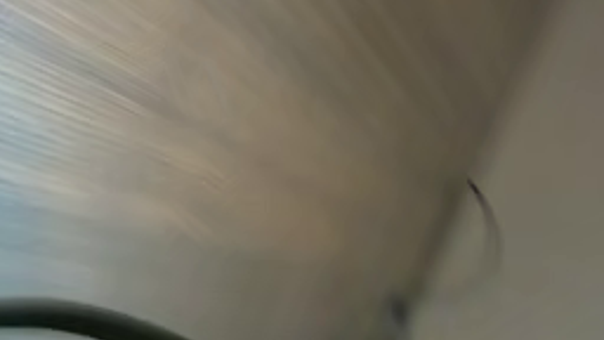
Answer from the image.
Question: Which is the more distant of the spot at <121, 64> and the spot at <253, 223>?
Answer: The spot at <253, 223>.

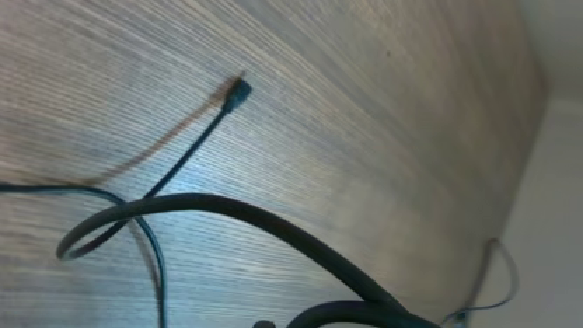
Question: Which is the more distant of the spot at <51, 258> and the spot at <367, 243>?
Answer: The spot at <367, 243>.

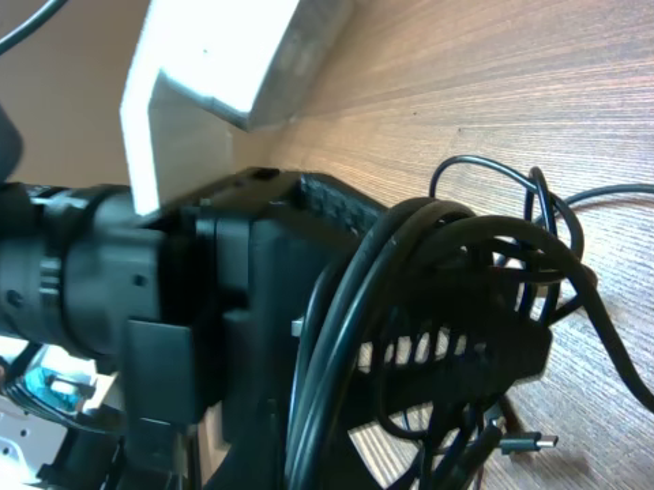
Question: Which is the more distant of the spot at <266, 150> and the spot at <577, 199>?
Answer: The spot at <266, 150>.

